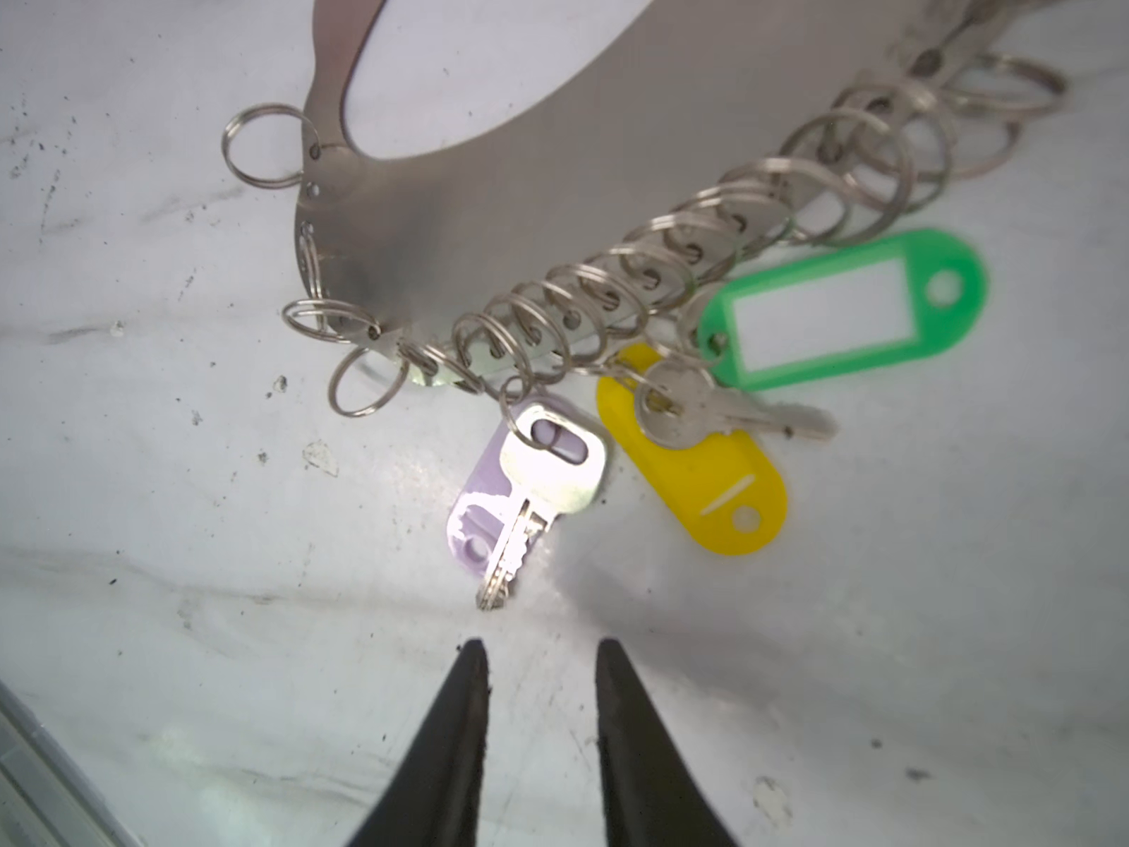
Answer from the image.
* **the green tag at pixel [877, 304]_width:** 2.2 centimeters
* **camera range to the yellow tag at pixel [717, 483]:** 10.1 centimeters
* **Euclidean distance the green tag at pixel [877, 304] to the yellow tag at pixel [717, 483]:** 4.4 centimeters
